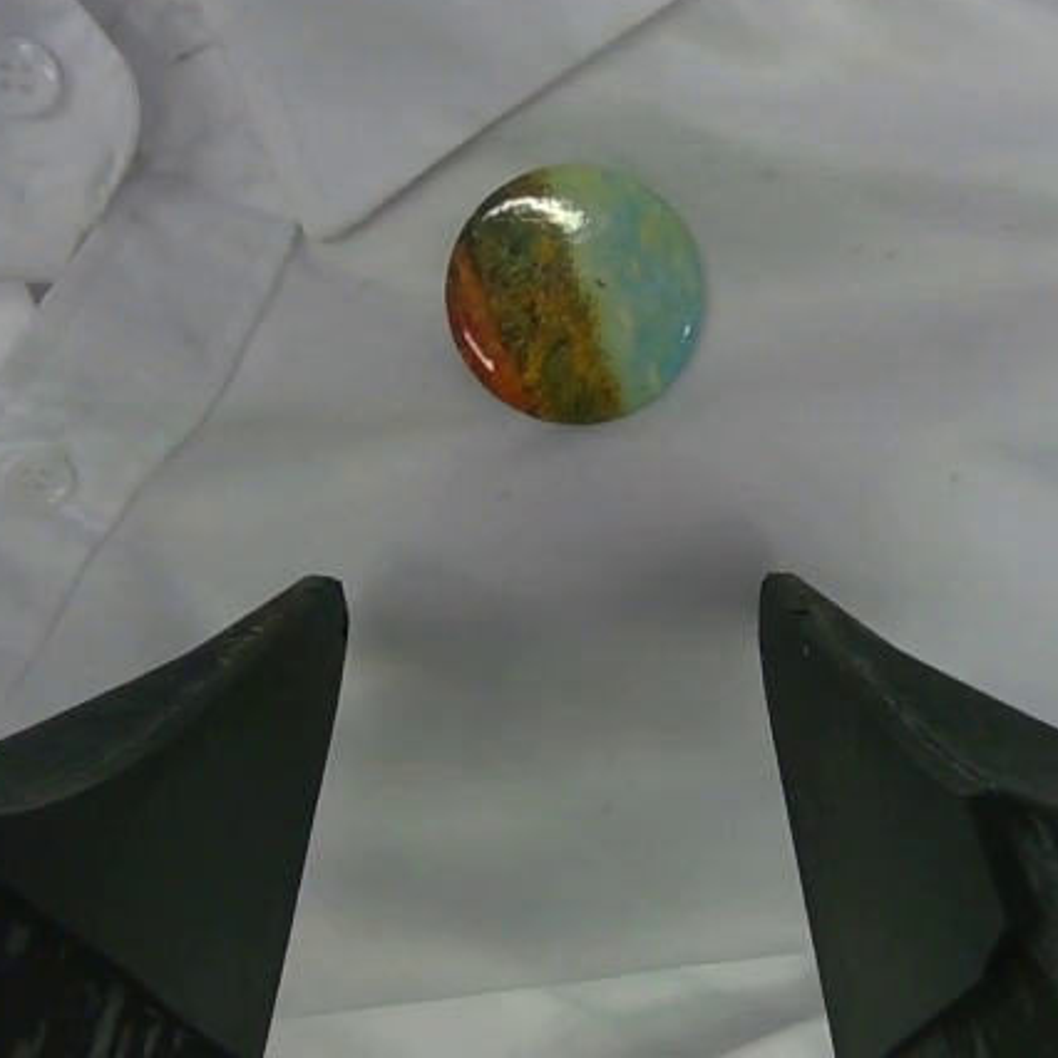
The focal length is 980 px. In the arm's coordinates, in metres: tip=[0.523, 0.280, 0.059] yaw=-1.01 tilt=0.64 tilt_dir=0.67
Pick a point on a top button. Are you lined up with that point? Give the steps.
Top button: at (21, 78)
Spot straight below the gripper: (570, 527)
Offset right in the image ~ -0.079 m
Offset up in the image ~ 0.078 m
Image right, in the arm's axes = (cos(yaw), sin(yaw)) = (cos(-1.01), sin(-1.01)) = (0.532, -0.847)
Image up, in the arm's axes = (-sin(yaw), cos(yaw)) = (0.847, 0.532)
Move = offset right * image right + offset up * image up = -0.079 * (0.532, -0.847) + 0.078 * (0.847, 0.532) = (0.024, 0.108) m
New position = tip + move = (0.523, 0.280) + (0.024, 0.108) = (0.547, 0.388) m
Distance to move = sqrt(0.024**2 + 0.108**2) = 0.111 m
Lined up (within 0.02 m)? 0.111 >= 0.02, so no
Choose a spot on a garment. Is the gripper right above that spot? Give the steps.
Garment: at (1024, 202)
Spot straight below the gripper: (570, 527)
Offset right in the image ~ 0.078 m
Offset up in the image ~ 0.058 m
Image right, in the arm's axes = (cos(yaw), sin(yaw)) = (cos(-1.01), sin(-1.01)) = (0.532, -0.847)
Image up, in the arm's axes = (-sin(yaw), cos(yaw)) = (0.847, 0.532)
Move = offset right * image right + offset up * image up = 0.078 * (0.532, -0.847) + 0.058 * (0.847, 0.532) = (0.091, -0.035) m
New position = tip + move = (0.523, 0.280) + (0.091, -0.035) = (0.614, 0.245) m
Distance to move = sqrt(0.091**2 + (-0.035)**2) = 0.097 m
Lined up (within 0.02 m)? 0.097 >= 0.02, so no
